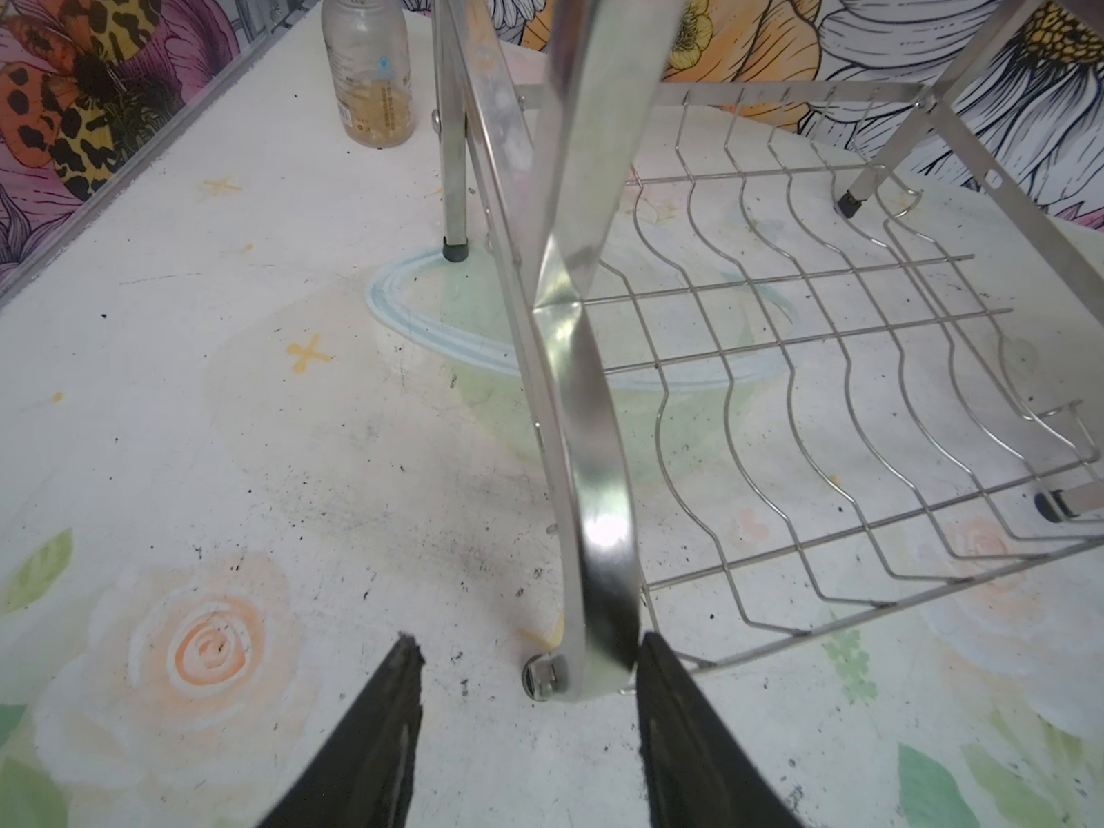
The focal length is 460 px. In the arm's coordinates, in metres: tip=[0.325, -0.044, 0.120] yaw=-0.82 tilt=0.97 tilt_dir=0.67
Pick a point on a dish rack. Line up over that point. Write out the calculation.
Dish rack: pixel (752, 332)
Where the gripper would land: (502, 665)
Error right in the picture: about 0.153 m
Error up in the picture: about 0.172 m
Picture right, in the arm's axes = (cos(yaw), sin(yaw)) = (cos(-0.82), sin(-0.82)) = (0.682, -0.731)
Picture up, in the arm's axes = (-sin(yaw), cos(yaw)) = (0.731, 0.682)
Move = error right * picture right + error up * picture up = 0.153 * (0.682, -0.731) + 0.172 * (0.731, 0.682) = (0.230, 0.005) m
Goal = tip + move = (0.325, -0.044) + (0.230, 0.005) = (0.555, -0.039) m
Distance to move = sqrt(0.230^2 + 0.005^2) = 0.230 m
Lined up to begin with (within 0.02 m)? 0.230 >= 0.02, so no
